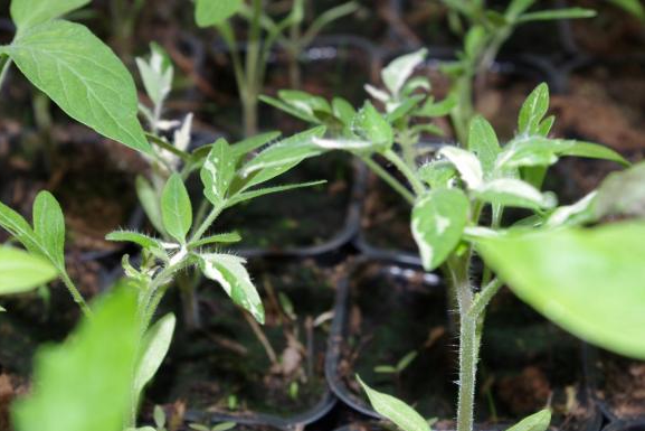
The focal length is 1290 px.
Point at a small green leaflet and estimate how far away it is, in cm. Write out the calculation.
Location: (79, 78)
Edges: (24, 30), (150, 146)
Size in pixels = √((150 − 24)² + (146 − 30)²) = 171 px
True size ≈ 3.6 cm
Depth = focal length × true size ÷ size in pixels = 1290 × 3.6 ÷ 171 = 27.2 cm
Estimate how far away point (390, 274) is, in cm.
38.5
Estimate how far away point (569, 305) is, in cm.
18.4
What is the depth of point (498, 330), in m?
0.362
